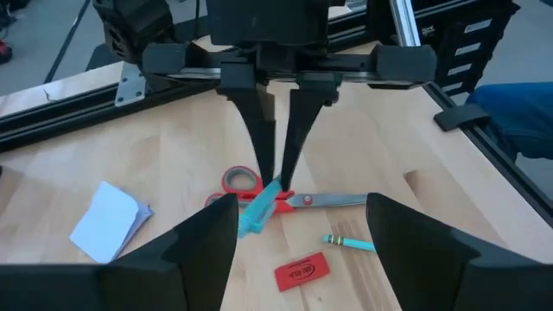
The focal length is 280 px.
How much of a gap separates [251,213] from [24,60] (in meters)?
3.600

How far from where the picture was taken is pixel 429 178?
295mm

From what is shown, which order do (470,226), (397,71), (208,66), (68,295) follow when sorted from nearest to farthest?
1. (68,295)
2. (397,71)
3. (208,66)
4. (470,226)

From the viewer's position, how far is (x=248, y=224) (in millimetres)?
132

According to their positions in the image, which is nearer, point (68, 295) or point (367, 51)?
point (68, 295)

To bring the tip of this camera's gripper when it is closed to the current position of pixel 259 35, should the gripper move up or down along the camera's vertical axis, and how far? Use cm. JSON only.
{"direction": "up", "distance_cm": 7.7}

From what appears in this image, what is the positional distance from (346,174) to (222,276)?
0.250 m

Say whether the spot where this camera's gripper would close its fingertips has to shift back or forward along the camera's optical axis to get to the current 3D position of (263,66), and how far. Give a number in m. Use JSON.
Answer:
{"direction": "forward", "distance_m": 0.062}

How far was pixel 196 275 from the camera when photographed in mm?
67

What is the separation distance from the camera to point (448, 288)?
6.3 centimetres

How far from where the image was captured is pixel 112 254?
0.301 m

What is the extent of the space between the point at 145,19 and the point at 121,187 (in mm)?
221

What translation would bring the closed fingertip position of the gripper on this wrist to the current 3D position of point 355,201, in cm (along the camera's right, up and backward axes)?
(7.0, -2.7, -18.2)

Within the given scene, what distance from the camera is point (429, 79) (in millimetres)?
151

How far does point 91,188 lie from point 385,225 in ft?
1.324

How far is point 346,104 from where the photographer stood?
1.257ft

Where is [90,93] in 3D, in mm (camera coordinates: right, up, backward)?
(-324, 111, -477)

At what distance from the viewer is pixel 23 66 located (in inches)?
100.49

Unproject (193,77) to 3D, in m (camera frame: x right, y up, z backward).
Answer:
(-0.059, 0.056, -0.193)

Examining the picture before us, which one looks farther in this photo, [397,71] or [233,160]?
[233,160]

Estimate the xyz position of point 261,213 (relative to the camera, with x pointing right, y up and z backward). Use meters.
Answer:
(-0.009, -0.028, -0.142)

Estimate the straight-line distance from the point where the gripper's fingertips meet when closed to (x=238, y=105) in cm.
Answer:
9.8

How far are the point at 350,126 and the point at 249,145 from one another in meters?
0.133

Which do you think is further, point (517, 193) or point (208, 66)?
point (517, 193)

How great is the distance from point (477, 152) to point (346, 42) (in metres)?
0.257

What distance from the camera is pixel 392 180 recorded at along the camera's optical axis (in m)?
0.302

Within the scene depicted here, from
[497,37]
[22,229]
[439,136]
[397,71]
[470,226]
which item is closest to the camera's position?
[397,71]
